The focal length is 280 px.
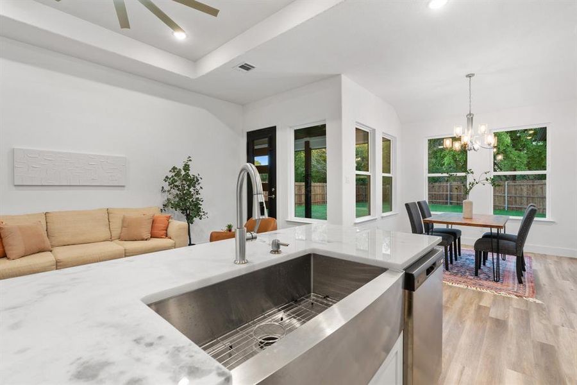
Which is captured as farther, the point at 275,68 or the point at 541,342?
the point at 275,68

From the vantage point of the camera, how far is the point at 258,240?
4.81 feet

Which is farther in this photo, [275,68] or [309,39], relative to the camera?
[275,68]

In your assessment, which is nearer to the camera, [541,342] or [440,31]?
[541,342]

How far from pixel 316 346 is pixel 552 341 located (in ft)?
8.38

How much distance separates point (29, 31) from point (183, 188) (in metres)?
2.38

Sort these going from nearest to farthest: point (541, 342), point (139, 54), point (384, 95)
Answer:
point (541, 342) → point (139, 54) → point (384, 95)

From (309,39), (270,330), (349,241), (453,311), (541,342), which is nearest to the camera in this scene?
(270,330)

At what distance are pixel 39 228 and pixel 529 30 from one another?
547cm

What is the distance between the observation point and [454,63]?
142 inches

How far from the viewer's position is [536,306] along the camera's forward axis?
8.67ft

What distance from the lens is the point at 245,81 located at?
422 centimetres

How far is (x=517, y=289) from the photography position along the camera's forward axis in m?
3.04

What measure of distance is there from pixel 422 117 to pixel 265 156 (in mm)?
3283

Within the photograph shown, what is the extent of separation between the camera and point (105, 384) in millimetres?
436

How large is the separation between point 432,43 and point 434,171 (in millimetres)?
3212

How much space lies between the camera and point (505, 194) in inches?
199

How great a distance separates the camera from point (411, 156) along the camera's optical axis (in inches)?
233

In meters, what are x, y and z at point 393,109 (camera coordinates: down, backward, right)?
(-1.64, -5.52, 2.08)

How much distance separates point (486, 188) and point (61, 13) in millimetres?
6661

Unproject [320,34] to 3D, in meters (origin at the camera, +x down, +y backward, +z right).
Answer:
(-1.66, -2.93, 0.34)

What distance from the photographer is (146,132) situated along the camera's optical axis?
4.15 meters

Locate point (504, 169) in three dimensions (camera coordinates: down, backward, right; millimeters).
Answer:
(-422, -5027, 3893)
